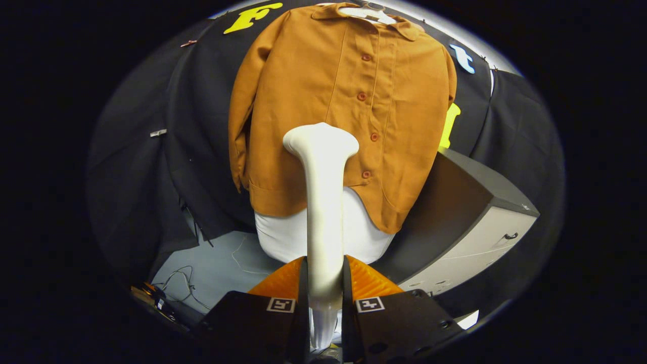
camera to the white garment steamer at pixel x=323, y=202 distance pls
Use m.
0.129 m
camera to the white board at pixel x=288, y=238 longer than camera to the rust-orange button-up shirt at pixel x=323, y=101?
yes
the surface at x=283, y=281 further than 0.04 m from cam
yes
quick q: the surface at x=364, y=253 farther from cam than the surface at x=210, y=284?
no
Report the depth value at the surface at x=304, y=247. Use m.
0.354 m
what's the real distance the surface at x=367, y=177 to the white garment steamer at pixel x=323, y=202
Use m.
0.183 m
